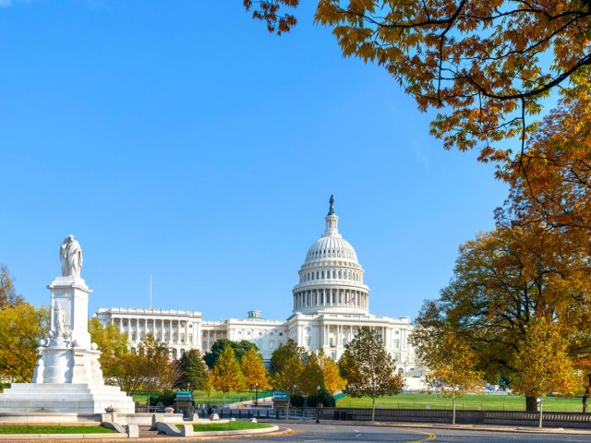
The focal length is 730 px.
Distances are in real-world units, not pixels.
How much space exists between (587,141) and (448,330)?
43.0 m

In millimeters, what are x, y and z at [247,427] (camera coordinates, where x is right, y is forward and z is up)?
(-2621, 39219, -11156)

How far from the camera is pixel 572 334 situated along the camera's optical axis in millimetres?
53219

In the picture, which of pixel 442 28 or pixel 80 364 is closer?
pixel 442 28

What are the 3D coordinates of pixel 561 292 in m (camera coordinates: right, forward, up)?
(14.95, 40.72, -3.96)

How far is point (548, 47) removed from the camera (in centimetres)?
1239

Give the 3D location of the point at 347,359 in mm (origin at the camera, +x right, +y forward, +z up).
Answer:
(5241, 72875, -13867)

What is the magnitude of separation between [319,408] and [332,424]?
28.6 feet

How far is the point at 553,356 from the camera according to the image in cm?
4919

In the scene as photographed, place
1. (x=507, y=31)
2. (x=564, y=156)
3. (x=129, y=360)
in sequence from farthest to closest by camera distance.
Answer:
(x=129, y=360) → (x=564, y=156) → (x=507, y=31)

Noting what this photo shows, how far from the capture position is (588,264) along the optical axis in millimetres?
38656

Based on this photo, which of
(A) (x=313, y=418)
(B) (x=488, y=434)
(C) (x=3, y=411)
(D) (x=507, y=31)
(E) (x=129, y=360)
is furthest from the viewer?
(E) (x=129, y=360)

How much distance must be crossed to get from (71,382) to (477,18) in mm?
34098

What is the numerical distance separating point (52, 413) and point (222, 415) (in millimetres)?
28810

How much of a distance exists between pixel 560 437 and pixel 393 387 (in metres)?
26.8

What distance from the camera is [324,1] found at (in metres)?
10.6

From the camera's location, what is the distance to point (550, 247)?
73.6 feet

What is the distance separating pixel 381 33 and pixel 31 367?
209 feet

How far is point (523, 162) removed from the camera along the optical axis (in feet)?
50.9

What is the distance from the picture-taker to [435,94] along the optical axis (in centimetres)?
1334

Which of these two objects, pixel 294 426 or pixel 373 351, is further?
pixel 373 351

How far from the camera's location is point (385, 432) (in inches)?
1746
